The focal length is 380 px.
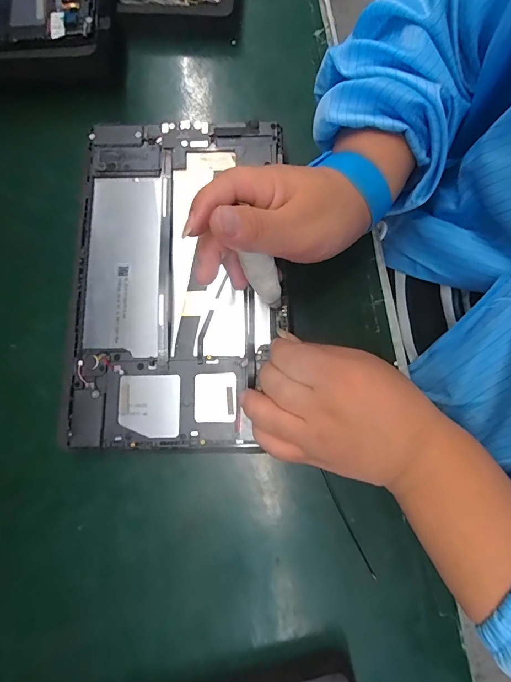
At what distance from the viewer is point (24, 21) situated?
28.2cm

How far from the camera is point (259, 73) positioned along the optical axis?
1.056ft

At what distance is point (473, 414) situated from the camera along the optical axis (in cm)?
25.1

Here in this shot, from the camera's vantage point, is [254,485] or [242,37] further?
[242,37]

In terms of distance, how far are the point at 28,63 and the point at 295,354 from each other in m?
0.302

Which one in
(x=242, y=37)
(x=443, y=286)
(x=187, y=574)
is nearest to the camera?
(x=443, y=286)

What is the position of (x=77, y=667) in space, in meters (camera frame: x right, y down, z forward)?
(-0.114, 0.210, 0.273)

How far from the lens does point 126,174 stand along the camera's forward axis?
0.287 m

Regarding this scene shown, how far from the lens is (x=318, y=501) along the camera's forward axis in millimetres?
281

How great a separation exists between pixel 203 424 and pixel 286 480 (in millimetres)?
77

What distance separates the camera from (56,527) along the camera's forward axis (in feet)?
0.963

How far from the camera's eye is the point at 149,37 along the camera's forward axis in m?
0.315

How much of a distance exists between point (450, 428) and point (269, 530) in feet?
0.478

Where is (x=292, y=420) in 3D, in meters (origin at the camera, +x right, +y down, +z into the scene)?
(0.023, 0.045, 0.225)

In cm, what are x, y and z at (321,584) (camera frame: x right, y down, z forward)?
(4.6, 16.4, 27.1)

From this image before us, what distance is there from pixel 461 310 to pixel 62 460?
302mm

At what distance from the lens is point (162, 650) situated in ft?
0.888

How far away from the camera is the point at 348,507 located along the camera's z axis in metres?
0.280

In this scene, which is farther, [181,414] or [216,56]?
[216,56]

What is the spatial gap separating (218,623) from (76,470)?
0.143 m

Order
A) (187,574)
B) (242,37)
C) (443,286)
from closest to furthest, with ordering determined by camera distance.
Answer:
(443,286)
(187,574)
(242,37)

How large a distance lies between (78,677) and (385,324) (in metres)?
0.314
